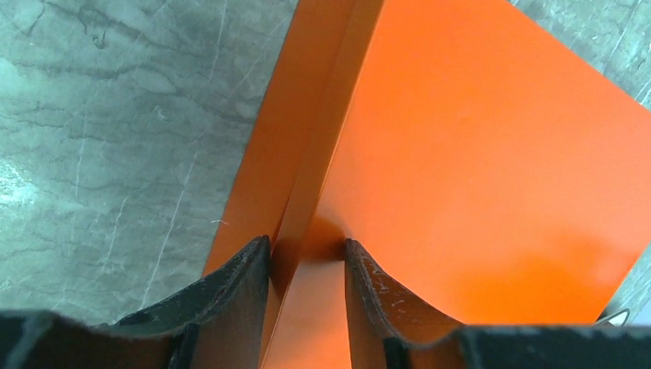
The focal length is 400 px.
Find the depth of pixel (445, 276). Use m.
Roughly 0.185 metres

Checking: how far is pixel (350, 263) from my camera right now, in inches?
Roughly 4.5 inches

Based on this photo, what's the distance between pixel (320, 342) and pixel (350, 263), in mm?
Roughly 61 millimetres

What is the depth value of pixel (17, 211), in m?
Roughly 0.150 metres

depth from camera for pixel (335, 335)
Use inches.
Roughly 6.4 inches

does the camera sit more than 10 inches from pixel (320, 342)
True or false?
False

